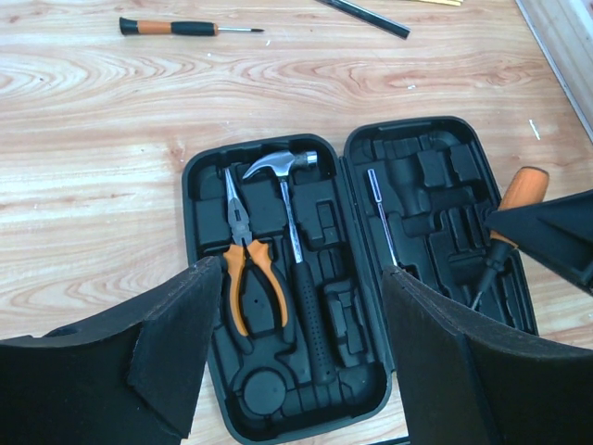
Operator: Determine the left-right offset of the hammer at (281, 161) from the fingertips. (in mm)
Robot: left 23 mm
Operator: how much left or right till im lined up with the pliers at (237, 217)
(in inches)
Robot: left 2.3 in
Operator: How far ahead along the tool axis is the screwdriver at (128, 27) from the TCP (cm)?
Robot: about 29.2 cm
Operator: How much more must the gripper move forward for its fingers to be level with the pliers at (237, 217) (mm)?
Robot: about 130 mm
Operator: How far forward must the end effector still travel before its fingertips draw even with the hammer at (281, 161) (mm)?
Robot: about 180 mm
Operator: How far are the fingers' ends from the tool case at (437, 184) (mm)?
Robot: about 255 mm
